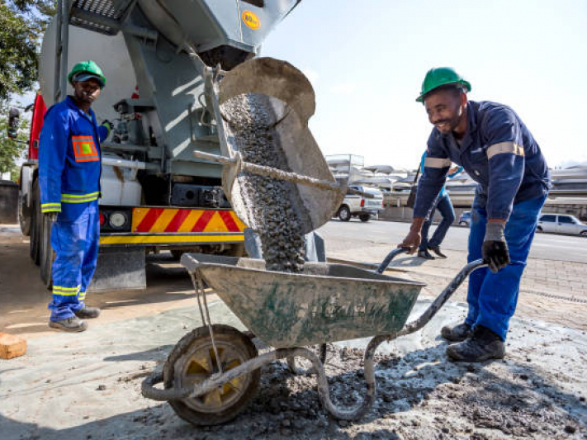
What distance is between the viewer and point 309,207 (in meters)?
3.08

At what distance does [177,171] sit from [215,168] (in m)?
0.44

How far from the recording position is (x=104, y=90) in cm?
438

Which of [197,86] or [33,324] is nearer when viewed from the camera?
[33,324]

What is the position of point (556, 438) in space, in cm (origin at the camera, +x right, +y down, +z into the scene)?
(126, 104, 186)

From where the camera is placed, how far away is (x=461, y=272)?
2244 millimetres

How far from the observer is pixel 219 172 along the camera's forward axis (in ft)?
14.2

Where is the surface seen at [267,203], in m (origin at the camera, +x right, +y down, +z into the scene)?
(-0.21, -0.13, 3.00)

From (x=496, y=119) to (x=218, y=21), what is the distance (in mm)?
2436

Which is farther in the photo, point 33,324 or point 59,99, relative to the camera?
point 59,99

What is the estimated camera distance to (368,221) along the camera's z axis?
18.8 meters

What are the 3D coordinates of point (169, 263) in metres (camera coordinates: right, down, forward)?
(-1.92, 0.68, 5.95)

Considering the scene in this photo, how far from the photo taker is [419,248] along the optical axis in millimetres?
7137

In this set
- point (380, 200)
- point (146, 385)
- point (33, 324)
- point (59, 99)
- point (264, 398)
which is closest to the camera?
point (146, 385)

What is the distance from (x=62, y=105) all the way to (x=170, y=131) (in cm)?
101

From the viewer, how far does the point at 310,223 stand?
3.03 metres

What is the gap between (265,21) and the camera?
12.5 ft

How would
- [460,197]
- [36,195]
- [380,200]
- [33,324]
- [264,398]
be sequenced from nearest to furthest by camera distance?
[264,398] → [33,324] → [36,195] → [380,200] → [460,197]

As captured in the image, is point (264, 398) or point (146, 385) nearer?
point (146, 385)

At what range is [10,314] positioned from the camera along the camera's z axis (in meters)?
3.39

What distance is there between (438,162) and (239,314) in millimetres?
2082

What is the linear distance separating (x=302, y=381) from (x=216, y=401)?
0.63m

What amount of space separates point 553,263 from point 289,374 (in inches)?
256
